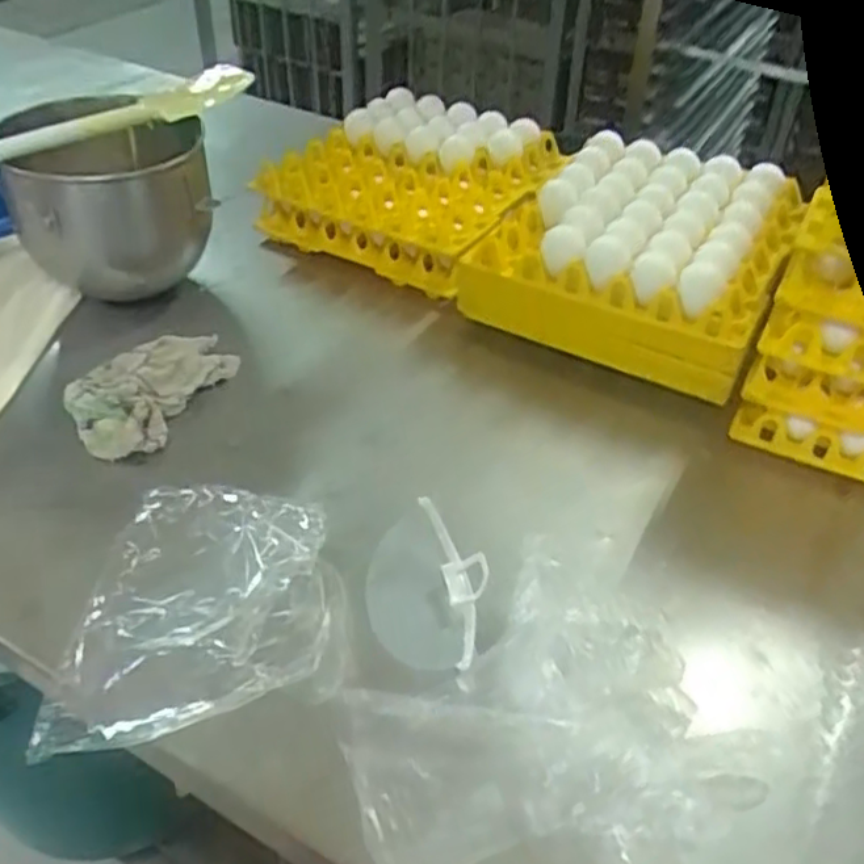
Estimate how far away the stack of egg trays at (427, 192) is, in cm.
100.1
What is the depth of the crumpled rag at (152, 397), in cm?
76.6
